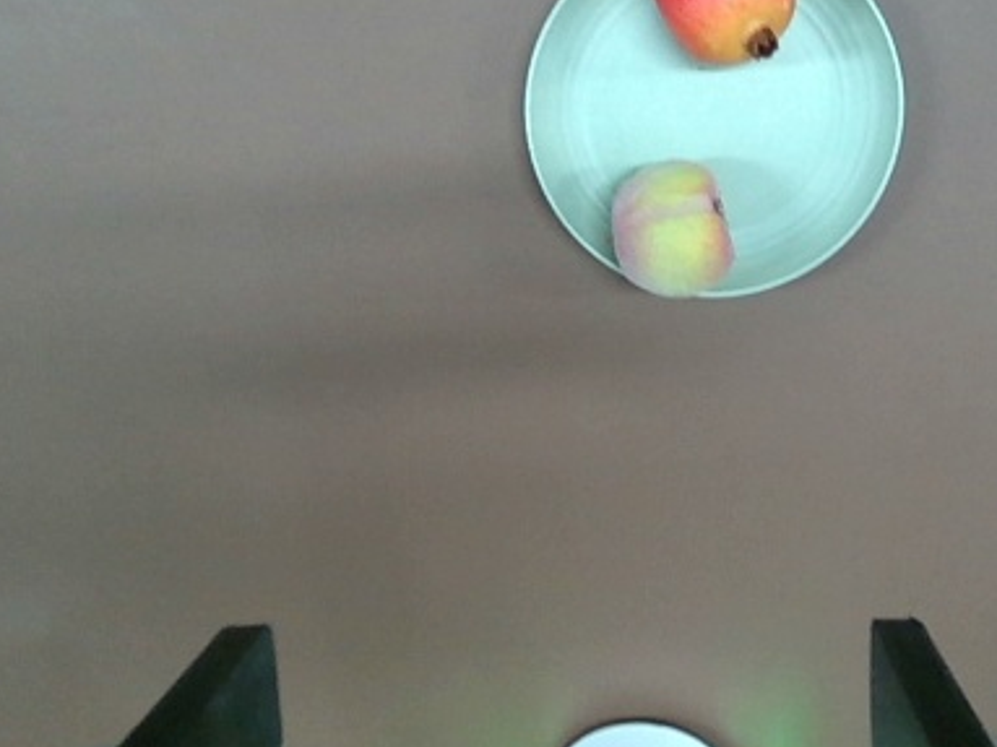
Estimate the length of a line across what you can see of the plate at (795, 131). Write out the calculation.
Physical span ≈ 22.3 cm
Opposite edges: (536, 52), (896, 155)
Span in pixels = √((896 − 536)² + (155 − 52)²) = 374 px
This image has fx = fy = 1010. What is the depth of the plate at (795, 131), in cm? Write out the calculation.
Depth = focal length × physical span / span in pixels = 1010 × 22.3 / 374 = 60.2 cm
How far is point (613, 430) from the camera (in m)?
0.678
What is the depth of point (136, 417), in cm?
69.6
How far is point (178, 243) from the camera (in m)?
0.661
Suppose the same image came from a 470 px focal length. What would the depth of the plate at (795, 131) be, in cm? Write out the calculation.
Depth = focal length × physical span / span in pixels = 470 × 22.3 / 374 = 28.0 cm
